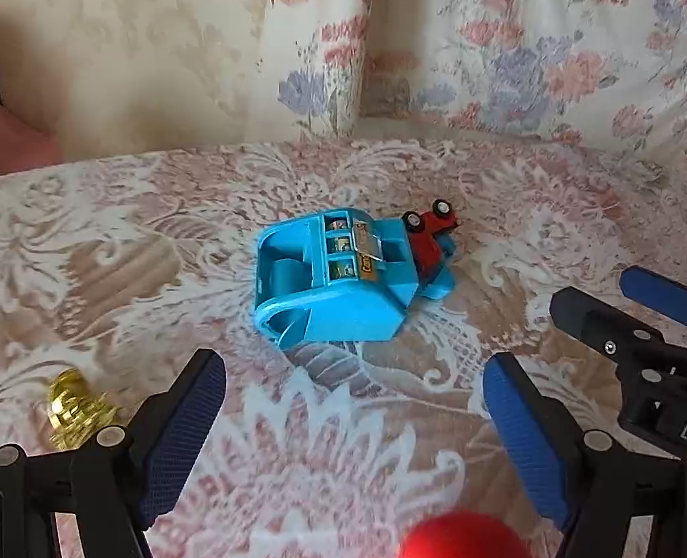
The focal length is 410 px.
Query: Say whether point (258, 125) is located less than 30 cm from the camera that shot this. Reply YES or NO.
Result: NO
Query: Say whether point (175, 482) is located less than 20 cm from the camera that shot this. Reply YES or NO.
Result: YES
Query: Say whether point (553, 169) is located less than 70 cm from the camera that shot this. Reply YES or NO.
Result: YES
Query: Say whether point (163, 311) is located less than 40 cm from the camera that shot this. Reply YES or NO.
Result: YES
